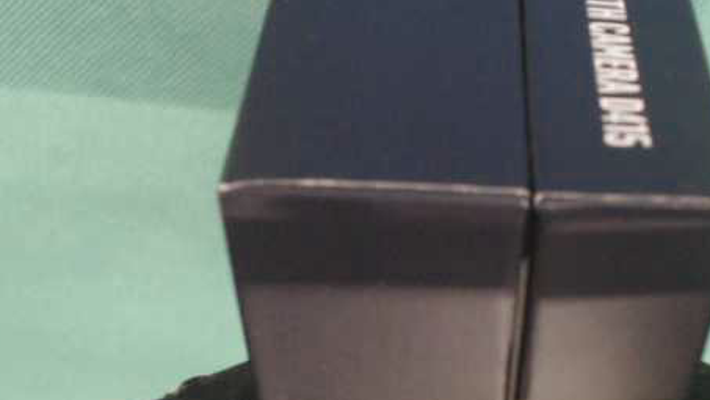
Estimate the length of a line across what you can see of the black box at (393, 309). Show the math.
Real span ≈ 2.8 cm
Edge pixels: (242, 309), (516, 309)
Span in pixels = 516 - 242 = 274 px
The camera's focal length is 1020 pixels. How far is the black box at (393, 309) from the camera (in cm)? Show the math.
Depth = focal length · real span / span in pixels = 1020 · 2.8 / 274 = 10.4 cm
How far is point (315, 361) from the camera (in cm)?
11.2
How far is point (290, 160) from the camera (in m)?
0.096
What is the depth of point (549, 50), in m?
0.109
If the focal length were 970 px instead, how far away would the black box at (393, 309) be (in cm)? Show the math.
Depth = focal length · real span / span in pixels = 970 · 2.8 / 274 = 9.9 cm
